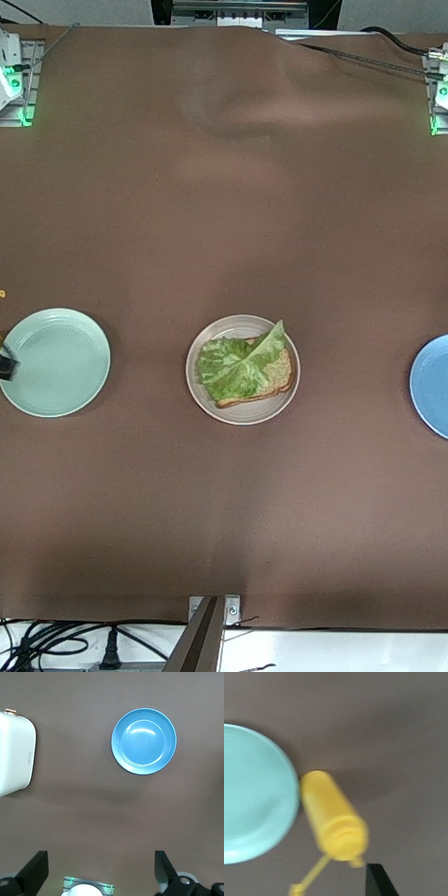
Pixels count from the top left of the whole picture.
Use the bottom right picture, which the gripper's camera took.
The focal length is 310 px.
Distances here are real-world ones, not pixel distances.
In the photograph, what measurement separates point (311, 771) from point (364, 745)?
8.3cm

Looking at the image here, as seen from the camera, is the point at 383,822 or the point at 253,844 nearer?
the point at 253,844

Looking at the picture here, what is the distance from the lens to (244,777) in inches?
15.65

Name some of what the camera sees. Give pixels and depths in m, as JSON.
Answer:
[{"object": "yellow bottle", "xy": [333, 824], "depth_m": 0.306}]

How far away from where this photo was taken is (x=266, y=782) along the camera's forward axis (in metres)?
0.407

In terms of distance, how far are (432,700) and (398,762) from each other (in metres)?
0.097

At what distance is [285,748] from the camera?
1.323 ft

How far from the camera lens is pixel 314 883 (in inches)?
19.92

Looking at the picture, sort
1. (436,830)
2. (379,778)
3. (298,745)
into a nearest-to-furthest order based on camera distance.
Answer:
(298,745) < (379,778) < (436,830)

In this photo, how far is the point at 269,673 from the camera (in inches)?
14.19

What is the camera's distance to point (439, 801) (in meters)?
0.502

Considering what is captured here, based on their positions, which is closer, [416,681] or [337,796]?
[337,796]

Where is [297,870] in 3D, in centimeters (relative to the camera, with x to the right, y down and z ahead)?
(-6.2, 13.5, 48.7)

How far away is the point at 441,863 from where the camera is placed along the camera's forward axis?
1.820 ft

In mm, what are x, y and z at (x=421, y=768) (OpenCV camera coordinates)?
(125, -24, 468)

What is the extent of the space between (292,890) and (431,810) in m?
0.256

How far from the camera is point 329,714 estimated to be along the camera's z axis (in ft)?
1.311

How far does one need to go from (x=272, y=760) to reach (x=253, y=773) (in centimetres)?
3.3
